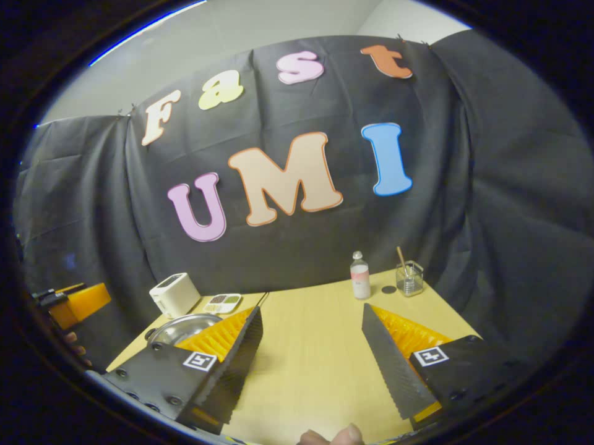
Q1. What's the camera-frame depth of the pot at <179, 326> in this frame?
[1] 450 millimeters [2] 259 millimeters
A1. 1

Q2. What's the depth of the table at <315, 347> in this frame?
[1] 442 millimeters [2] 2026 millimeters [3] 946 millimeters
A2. 1

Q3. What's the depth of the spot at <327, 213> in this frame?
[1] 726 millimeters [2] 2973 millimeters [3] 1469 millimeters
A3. 1

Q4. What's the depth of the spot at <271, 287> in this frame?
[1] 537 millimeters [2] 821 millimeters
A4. 2

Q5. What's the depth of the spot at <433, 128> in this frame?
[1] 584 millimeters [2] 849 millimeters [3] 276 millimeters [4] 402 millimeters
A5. 1

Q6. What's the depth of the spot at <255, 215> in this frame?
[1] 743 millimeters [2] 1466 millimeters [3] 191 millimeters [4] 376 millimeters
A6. 1

